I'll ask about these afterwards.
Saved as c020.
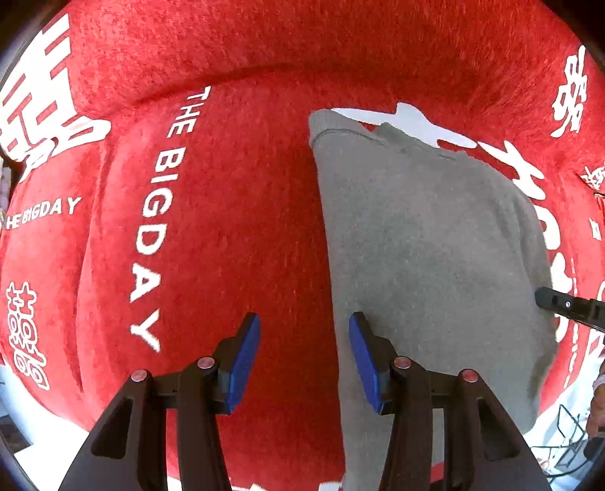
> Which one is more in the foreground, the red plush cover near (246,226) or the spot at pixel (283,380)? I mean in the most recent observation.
the spot at pixel (283,380)
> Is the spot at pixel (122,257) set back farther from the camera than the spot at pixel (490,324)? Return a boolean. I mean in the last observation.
true
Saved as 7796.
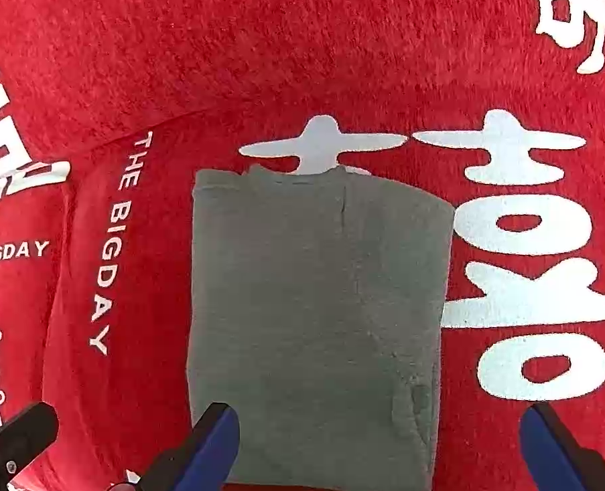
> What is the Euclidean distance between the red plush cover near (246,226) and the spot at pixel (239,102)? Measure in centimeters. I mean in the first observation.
around 15.9 cm
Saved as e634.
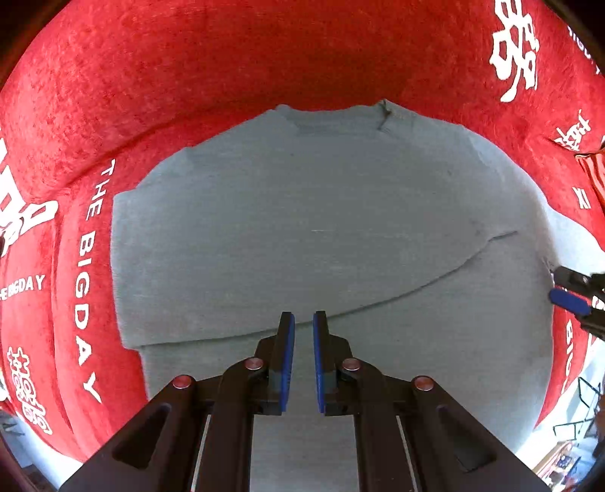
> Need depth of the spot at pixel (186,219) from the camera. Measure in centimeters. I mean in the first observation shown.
around 18.5 cm
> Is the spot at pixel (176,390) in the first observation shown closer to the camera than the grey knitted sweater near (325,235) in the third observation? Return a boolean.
true
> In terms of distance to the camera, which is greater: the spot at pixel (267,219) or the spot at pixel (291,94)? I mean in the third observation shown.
the spot at pixel (291,94)
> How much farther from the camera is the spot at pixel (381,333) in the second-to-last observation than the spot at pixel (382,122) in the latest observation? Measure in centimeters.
8.3 cm
